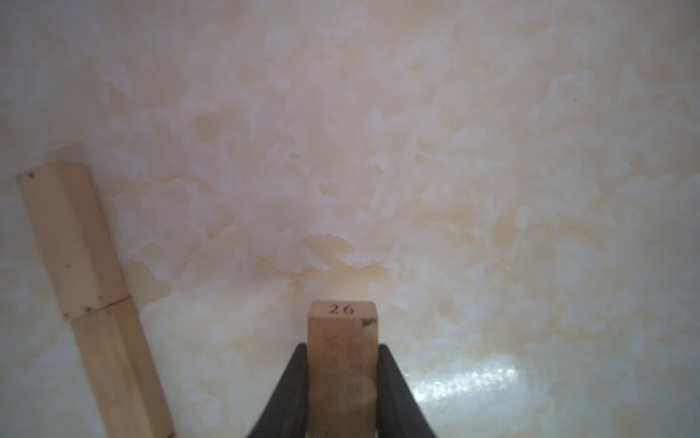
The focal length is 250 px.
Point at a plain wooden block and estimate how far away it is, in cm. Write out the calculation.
Pixel: (343, 323)
Edge pixels: (308, 369), (376, 369)
Size in pixels = 376 − 308 = 68 px
True size ≈ 2.3 cm
Depth = focal length × true size ÷ size in pixels = 250 × 2.3 ÷ 68 = 8.5 cm
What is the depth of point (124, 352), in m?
0.129
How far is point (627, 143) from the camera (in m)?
0.135
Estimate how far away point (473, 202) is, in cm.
13.7
